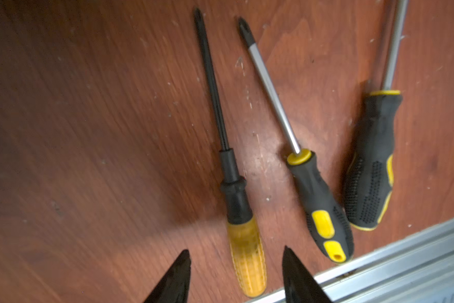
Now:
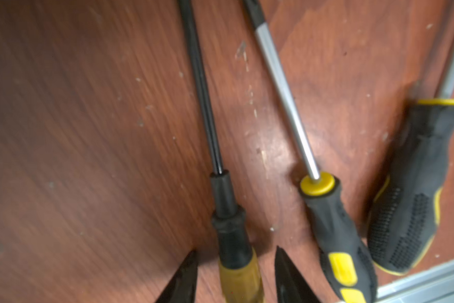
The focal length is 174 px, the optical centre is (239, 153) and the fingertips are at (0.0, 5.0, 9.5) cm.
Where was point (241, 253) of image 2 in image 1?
[244, 212]
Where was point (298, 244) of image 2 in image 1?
[289, 212]
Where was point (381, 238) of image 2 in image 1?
[352, 200]
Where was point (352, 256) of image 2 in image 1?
[329, 213]
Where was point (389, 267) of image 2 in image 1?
[360, 223]
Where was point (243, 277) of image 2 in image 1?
[246, 230]
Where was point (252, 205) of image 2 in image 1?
[251, 178]
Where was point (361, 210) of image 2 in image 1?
[338, 183]
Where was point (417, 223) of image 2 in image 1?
[375, 184]
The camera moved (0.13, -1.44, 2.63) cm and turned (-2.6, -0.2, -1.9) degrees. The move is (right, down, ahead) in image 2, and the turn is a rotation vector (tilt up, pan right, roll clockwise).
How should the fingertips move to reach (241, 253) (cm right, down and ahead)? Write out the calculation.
Same point in image 1: (244, 212)
Lens distortion: small
Corrected for the turn = (244, 212) rotated by (2.6, 0.2, 1.9) degrees = (243, 203)
Shift in y = 203 - 253 = -50 px
Pixels from centre = 203 - 153 = 50 px
Depth = (focal length * move down - pixels from centre * move ahead) / shift = (174 * (-1.44) - 50 * 2.63) / (-50) = (-250.56 - 131.5) / (-50) = -382.06 / (-50) = 7.6 cm
Right of the camera ≈ 0.1 cm
Down from the camera ≈ 4.1 cm
Offset = (right, down, depth) - fingertips = (0.1, 4.1, 7.6) - (0.0, 5.0, 9.5) = (0.1, -0.9, -1.9) cm
If I closed now, would that point be between the fingertips? maybe
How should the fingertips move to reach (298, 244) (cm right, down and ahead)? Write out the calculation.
Same point in image 1: (289, 212)
Lens distortion: small
Corrected for the turn = (289, 212) rotated by (2.6, 0.2, 1.9) degrees = (287, 205)
Shift in y = 205 - 244 = -39 px
Pixels from centre = 205 - 153 = 52 px
Depth = (focal length * move down - pixels from centre * move ahead) / shift = (174 * (-1.44) - 52 * 2.63) / (-39) = (-250.56 - 136.76) / (-39) = -387.32 / (-39) = 9.9 cm
Right of the camera ≈ 3.4 cm
Down from the camera ≈ 4.8 cm
Offset = (right, down, depth) - fingertips = (3.4, 4.8, 9.9) - (0.0, 5.0, 9.5) = (3.4, -0.2, 0.4) cm
If I closed now, would that point be between the fingertips? maybe
